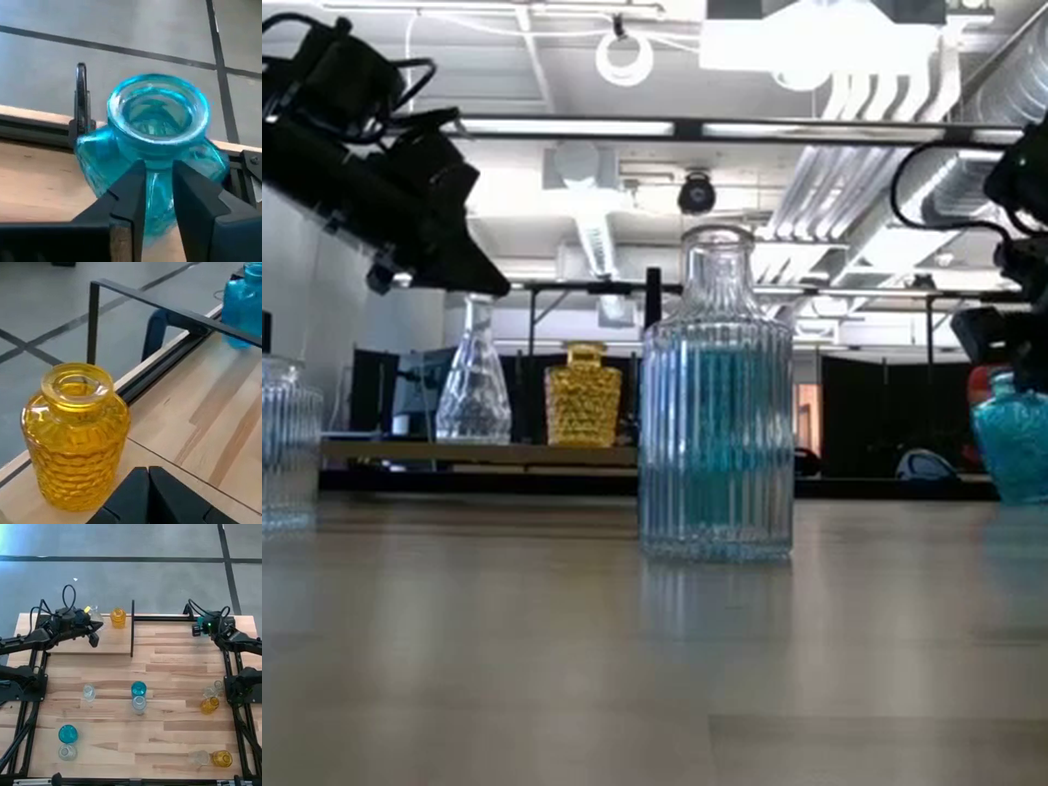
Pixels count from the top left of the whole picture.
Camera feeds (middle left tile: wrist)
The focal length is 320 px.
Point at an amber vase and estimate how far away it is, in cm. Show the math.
Pixel: (75, 438)
Endpoints: (29, 450), (130, 421)
Size in the image = sqrt((130 - 29)^2 + (450 - 421)^2) = 105 px
Actual size ≈ 6.9 cm
Depth = focal length * actual size / size in the image = 320 * 6.9 / 105 = 21.0 cm
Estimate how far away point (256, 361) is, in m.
0.517
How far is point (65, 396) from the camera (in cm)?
19.1
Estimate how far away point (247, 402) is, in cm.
43.9
